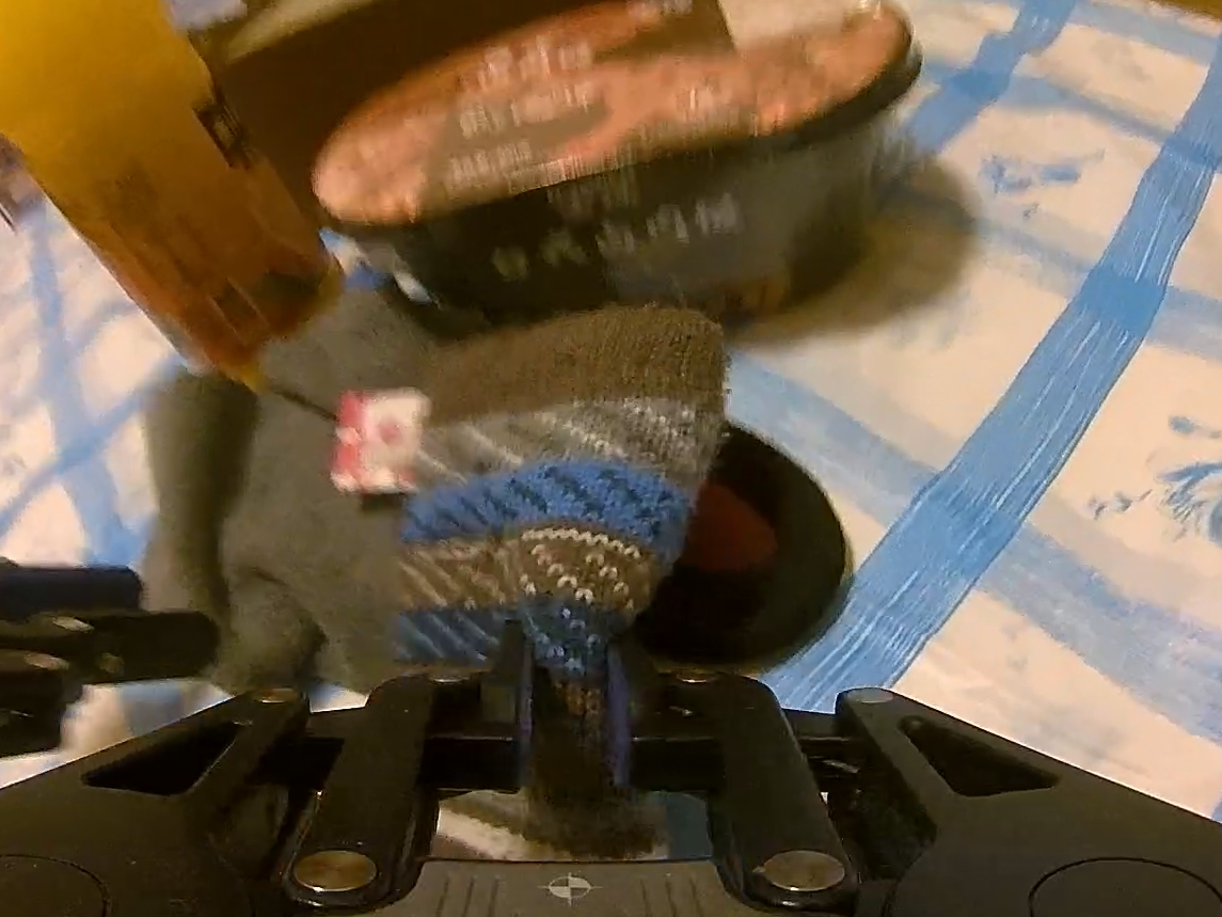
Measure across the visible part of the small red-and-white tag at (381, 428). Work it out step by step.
Real size ≈ 3.3 cm
Edge pixels: (374, 496), (385, 391)
Size in the image = √((385 - 374)² + (496 - 391)²) = 106 px
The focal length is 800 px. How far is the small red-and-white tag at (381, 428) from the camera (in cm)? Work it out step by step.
Depth = focal length · real size / size in the image = 800 · 3.3 / 106 = 24.9 cm
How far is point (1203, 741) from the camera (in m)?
0.132
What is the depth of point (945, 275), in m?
0.253
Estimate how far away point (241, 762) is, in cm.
7.2
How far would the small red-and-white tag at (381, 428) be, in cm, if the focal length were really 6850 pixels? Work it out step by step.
Depth = focal length · real size / size in the image = 6850 · 3.3 / 106 = 213.3 cm
